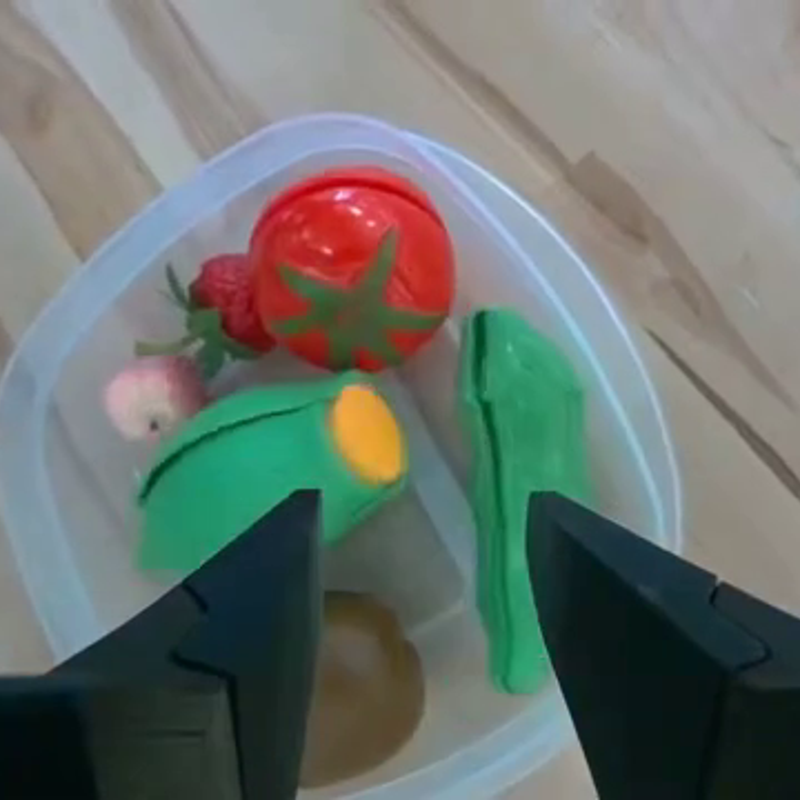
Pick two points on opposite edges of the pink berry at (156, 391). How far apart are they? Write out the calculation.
Real size: about 3.1 cm
Opposite edges: (112, 425), (192, 365)
Apparent size = sqrt((192 - 112)^2 + (425 - 365)^2) = 100 px
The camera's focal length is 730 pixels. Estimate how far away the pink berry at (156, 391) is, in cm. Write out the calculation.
Depth = focal length * real size / apparent size = 730 * 3.1 / 100 = 22.6 cm
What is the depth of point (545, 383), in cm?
18.1
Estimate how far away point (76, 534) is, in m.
0.260
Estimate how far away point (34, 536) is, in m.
0.268
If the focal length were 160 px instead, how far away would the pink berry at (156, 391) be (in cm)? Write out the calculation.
Depth = focal length * real size / apparent size = 160 * 3.1 / 100 = 5.0 cm
